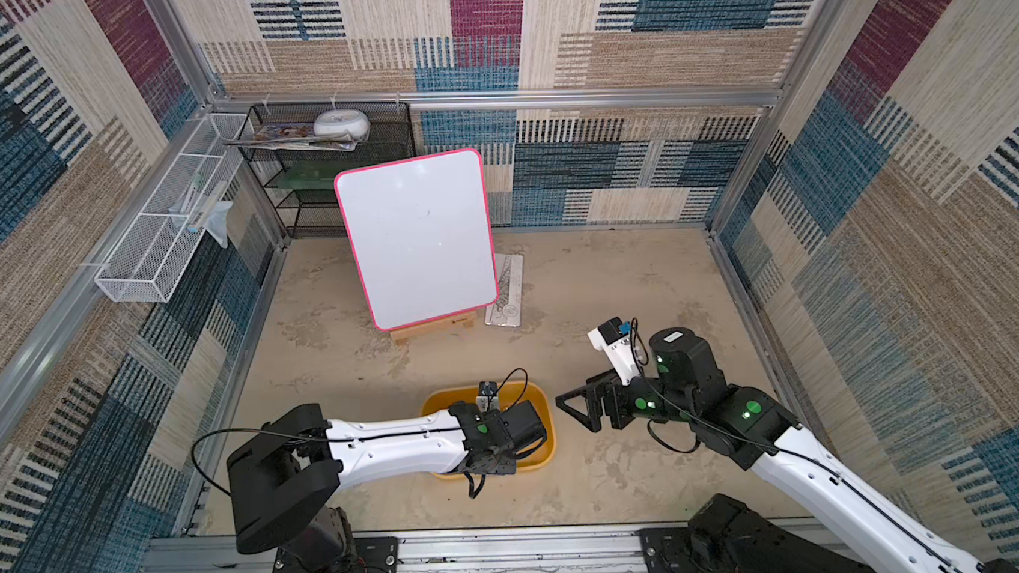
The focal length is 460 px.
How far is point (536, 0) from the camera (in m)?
0.821
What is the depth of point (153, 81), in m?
0.802
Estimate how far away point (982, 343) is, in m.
0.606
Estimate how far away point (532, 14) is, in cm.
84.0
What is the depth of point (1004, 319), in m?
0.580
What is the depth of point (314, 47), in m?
0.878
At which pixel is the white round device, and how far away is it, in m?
(349, 124), 0.901 m
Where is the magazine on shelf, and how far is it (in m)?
(273, 137), 0.925 m
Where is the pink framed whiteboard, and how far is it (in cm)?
(426, 220), 89.4 cm
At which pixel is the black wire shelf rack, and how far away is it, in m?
(297, 151), 0.815 m
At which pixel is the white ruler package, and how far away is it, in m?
(505, 310), 1.056 m
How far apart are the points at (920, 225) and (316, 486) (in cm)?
89.6
